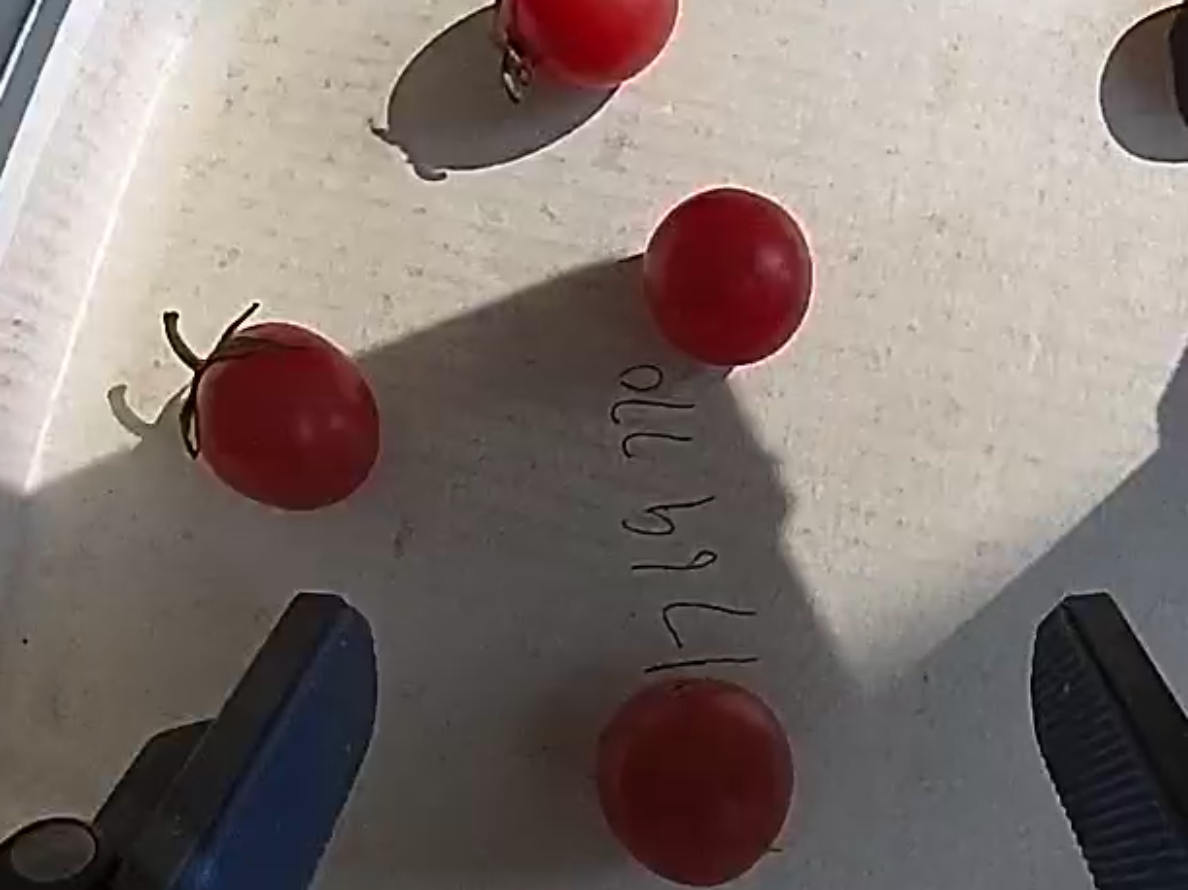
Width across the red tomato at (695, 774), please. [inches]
0.9 in

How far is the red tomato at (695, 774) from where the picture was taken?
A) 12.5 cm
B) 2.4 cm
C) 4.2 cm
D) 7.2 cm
A) 12.5 cm

